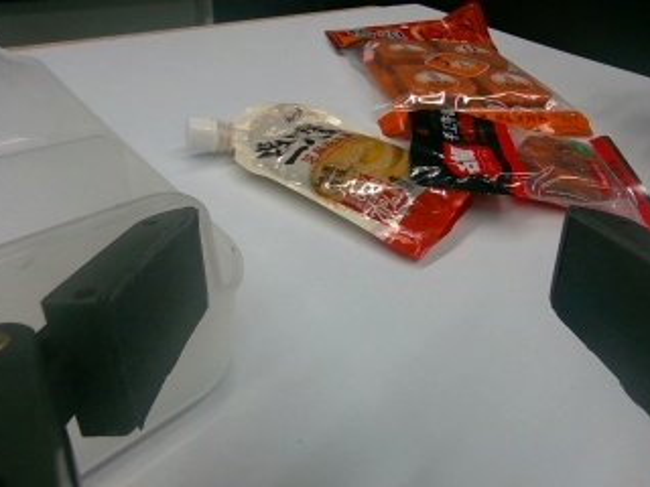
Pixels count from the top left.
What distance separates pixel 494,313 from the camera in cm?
About 19.6 cm

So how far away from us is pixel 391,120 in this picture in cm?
About 31.8 cm

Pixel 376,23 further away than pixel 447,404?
Yes

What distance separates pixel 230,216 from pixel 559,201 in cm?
About 18.7 cm

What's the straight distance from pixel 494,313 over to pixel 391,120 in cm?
About 17.4 cm

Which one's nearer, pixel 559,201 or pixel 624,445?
Pixel 624,445

